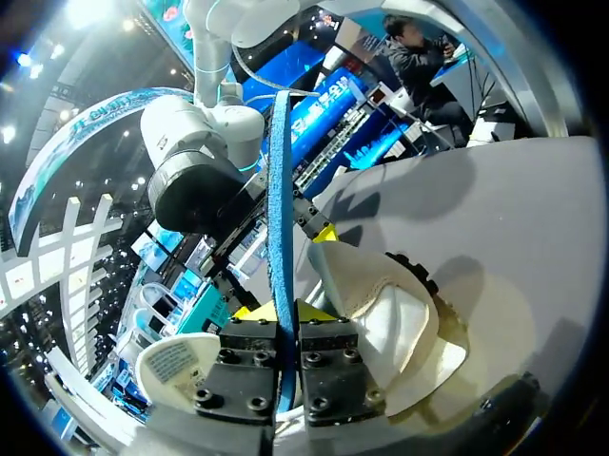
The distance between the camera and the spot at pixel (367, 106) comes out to 2.129 meters.
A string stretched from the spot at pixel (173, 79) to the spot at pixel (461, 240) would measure 5.914 meters.
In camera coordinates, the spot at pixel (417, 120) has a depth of 1.146 meters.
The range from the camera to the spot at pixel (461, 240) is 0.143 meters.
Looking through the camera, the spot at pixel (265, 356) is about 0.066 meters away.
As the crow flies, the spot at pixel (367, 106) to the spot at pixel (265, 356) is 2.759 meters.
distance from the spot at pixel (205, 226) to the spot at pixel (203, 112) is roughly 0.205 meters
